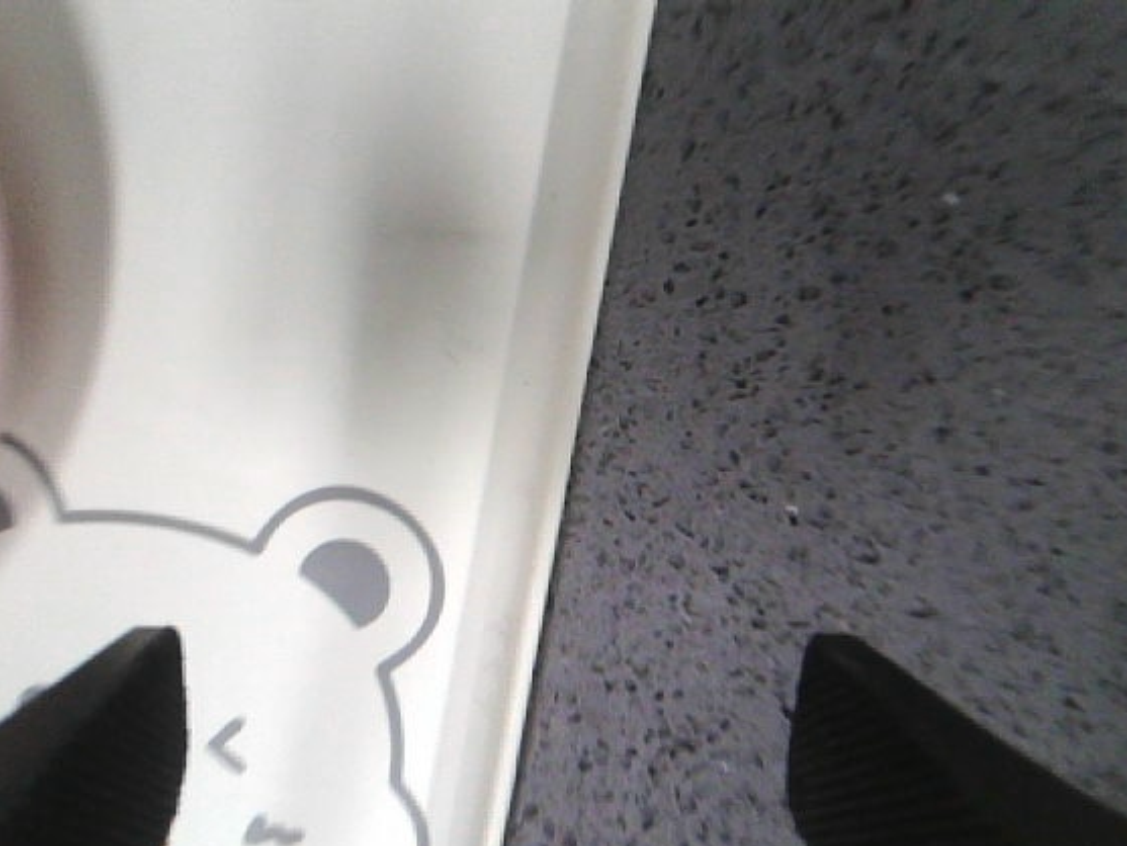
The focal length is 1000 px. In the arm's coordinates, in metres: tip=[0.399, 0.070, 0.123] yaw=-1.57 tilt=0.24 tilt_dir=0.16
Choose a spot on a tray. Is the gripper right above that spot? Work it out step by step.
Tray: at (312, 227)
Where the gripper would land: (507, 588)
Offset right in the picture: about -0.036 m
Offset up in the picture: about 0.062 m
Picture right, in the arm's axes = (cos(yaw), sin(yaw)) = (cos(-1.57), sin(-1.57)) = (0.001, -1.000)
Picture up, in the arm's axes = (-sin(yaw), cos(yaw)) = (1.000, 0.001)
Move = offset right * picture right + offset up * picture up = -0.036 * (0.001, -1.000) + 0.062 * (1.000, 0.001) = (0.062, 0.036) m
New position = tip + move = (0.399, 0.070) + (0.062, 0.036) = (0.461, 0.106) m
Distance to move = sqrt(0.062^2 + 0.036^2) = 0.072 m
Lined up (within 0.02 m)? 0.072 >= 0.02, so no
